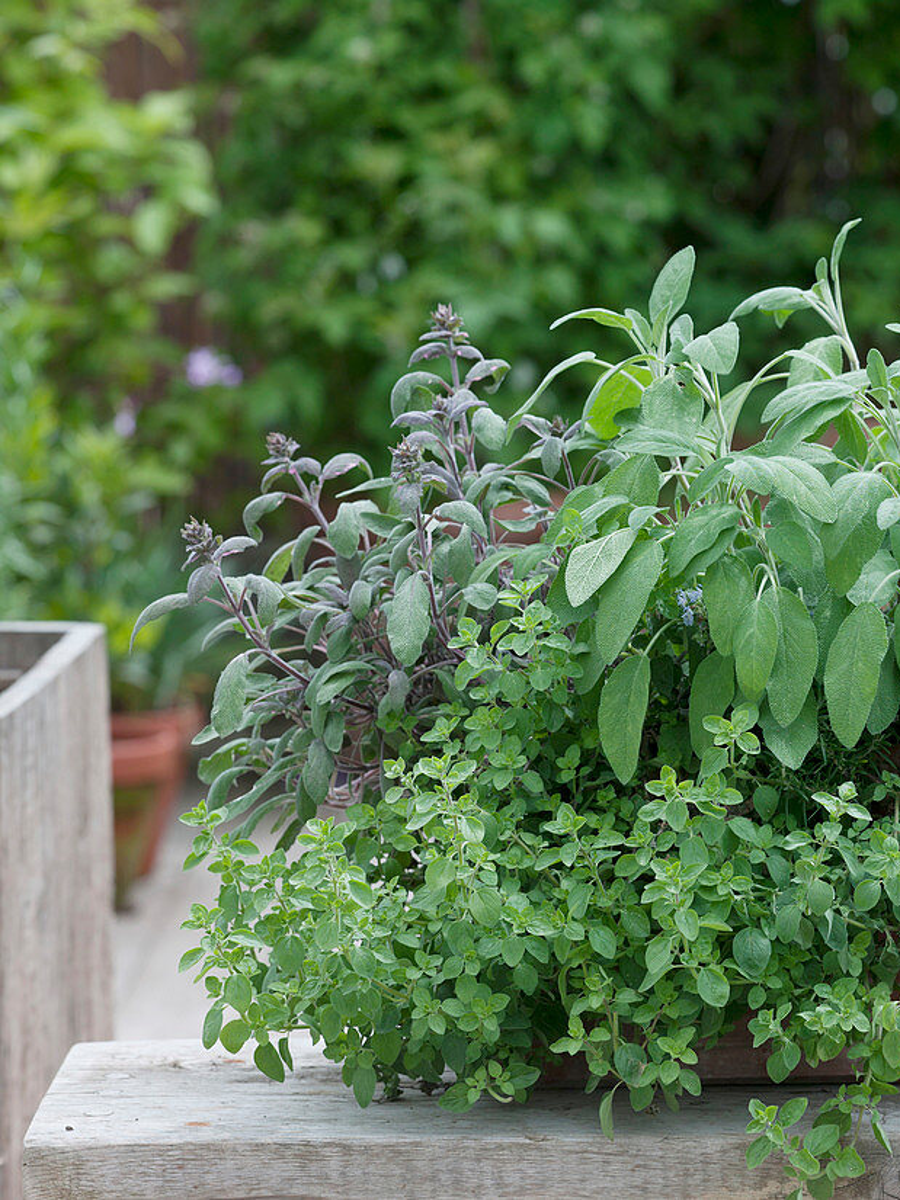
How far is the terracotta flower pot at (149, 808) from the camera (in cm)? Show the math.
Edges: (122, 712), (127, 908)
Actual size: about 30.3 cm
Apparent size = sqrt((127 - 122)^2 + (908 - 712)^2) = 196 px
Focal length: about 4150 px
Distance = focal length * actual size / apparent size = 4150 * 30.3 / 196 = 641.6 cm
